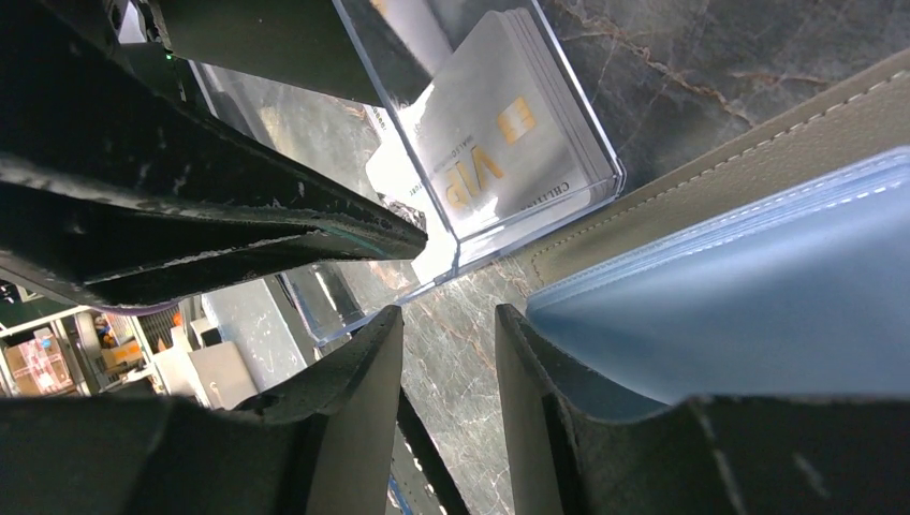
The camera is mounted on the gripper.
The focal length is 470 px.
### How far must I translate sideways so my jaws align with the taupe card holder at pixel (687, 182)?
That's 5.7cm to the right.

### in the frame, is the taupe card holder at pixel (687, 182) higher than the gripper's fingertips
Yes.

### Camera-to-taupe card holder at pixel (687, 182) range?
The taupe card holder at pixel (687, 182) sits about 10.9cm away.

